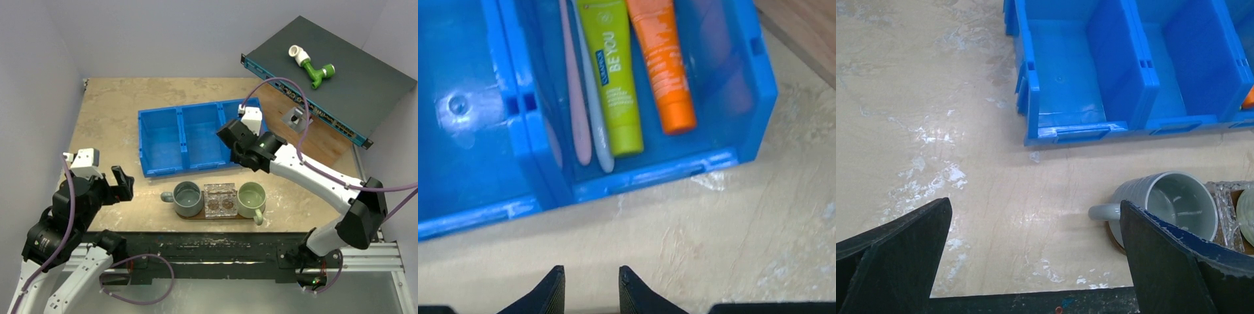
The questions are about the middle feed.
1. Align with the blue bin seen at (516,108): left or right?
Left.
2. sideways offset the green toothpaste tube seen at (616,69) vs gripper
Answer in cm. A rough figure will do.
Approximately 2 centimetres right.
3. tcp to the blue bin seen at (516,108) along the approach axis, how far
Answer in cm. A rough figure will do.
10 centimetres forward.
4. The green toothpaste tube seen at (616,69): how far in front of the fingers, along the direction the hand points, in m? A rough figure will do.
Still 0.20 metres.
